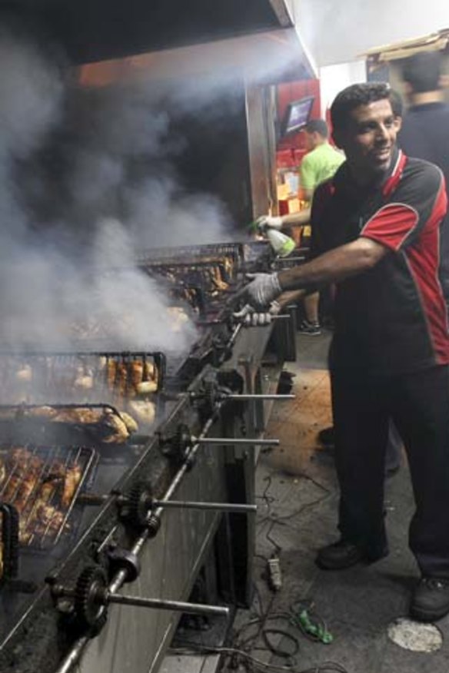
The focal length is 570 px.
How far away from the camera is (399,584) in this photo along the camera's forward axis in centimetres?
290

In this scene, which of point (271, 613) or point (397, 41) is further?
point (397, 41)

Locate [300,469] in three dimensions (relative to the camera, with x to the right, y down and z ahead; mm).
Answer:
(554, 975, 4148)

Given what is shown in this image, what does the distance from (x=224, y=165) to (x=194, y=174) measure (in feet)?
0.92

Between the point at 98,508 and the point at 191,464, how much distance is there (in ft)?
1.39

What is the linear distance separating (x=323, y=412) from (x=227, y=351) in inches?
104

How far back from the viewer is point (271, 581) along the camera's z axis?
117 inches

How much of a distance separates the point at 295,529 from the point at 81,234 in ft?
8.59

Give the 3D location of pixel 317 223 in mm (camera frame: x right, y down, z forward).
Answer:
(486, -591, 2979)

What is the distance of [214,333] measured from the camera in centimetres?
263

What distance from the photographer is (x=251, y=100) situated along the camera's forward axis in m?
5.19

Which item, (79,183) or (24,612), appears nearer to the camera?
(24,612)

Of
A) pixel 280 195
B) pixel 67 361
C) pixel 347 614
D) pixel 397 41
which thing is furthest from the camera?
pixel 280 195

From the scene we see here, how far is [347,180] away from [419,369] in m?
0.96

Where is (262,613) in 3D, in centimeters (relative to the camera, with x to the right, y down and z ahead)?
(19, 136, 279)

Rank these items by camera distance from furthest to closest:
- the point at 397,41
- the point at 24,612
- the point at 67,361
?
the point at 397,41
the point at 67,361
the point at 24,612

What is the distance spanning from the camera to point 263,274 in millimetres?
3031

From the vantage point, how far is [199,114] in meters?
5.06

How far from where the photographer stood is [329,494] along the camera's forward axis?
3789 millimetres

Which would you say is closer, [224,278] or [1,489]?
[1,489]

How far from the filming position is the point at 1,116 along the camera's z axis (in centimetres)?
323

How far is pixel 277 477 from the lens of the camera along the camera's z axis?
4.07m

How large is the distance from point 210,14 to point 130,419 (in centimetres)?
231
